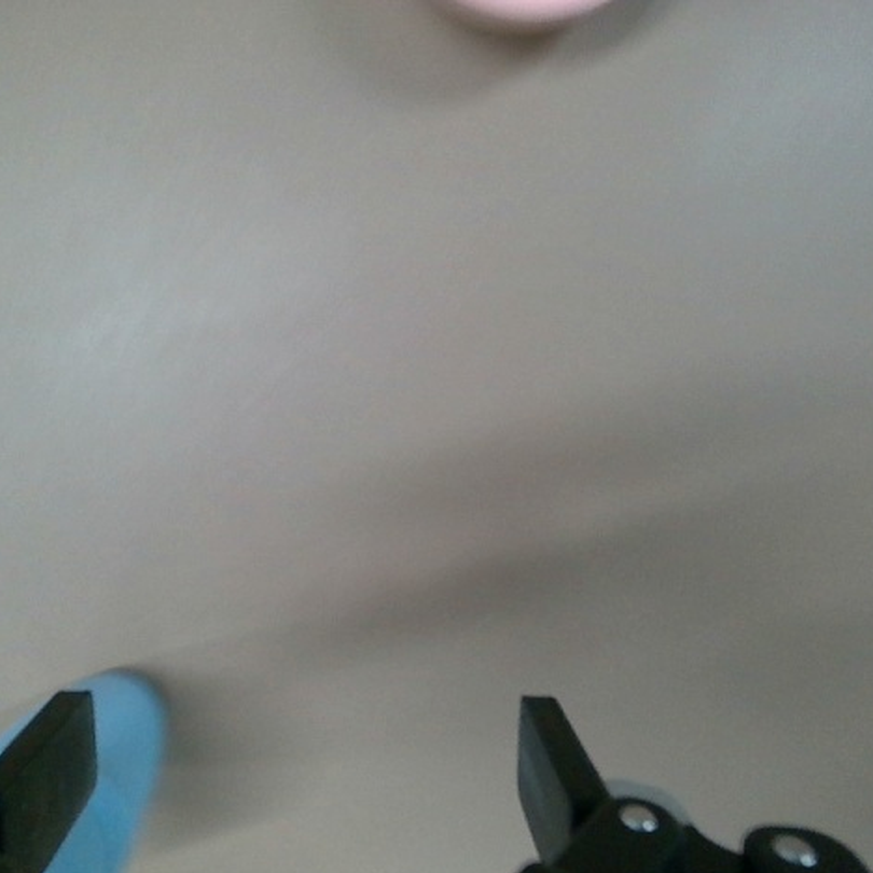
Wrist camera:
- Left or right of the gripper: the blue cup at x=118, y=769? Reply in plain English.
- To center on the blue cup at x=118, y=769, the arm must translate left.
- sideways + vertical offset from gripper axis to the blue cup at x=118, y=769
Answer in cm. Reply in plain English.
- The alignment correction needed for the blue cup at x=118, y=769 in the gripper's frame is 9.7 centimeters left and 10.1 centimeters down.
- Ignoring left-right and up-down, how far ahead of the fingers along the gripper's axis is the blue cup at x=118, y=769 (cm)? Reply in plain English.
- Along where the gripper points, the separation between its tips and the blue cup at x=118, y=769 is 14.8 centimeters.
